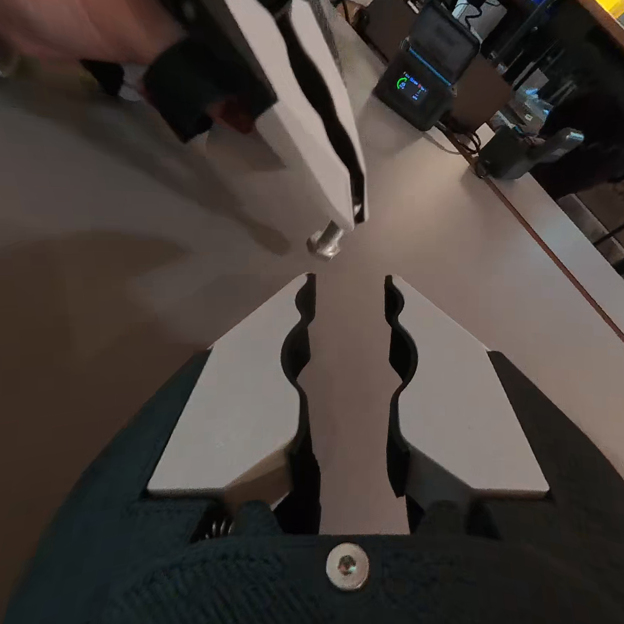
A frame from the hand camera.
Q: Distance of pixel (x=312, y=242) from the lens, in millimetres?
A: 200 mm.
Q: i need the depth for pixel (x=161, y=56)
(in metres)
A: 0.146 m.
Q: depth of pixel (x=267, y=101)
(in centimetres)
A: 14.1 cm.
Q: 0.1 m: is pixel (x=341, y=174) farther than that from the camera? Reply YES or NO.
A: YES.
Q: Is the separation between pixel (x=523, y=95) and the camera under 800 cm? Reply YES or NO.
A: YES.
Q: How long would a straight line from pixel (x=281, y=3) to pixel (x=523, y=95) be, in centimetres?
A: 403.5 cm.
